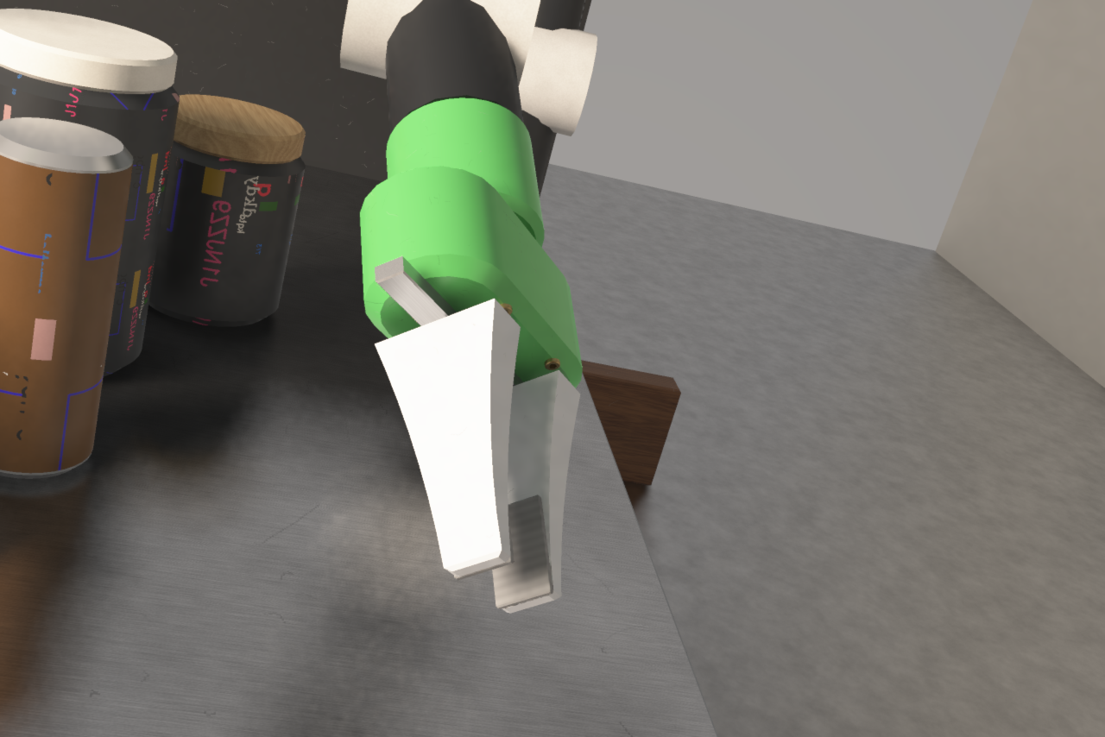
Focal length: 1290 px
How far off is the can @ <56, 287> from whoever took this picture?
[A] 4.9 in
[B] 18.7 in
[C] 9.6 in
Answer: B
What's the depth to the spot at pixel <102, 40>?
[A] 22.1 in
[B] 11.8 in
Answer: A
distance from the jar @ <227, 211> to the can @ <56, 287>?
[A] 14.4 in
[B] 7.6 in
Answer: B
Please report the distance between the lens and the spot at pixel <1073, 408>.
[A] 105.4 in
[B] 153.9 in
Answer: B
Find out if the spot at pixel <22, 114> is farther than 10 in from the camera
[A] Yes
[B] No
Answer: A
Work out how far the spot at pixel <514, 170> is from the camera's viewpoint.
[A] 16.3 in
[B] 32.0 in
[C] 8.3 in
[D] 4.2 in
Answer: A
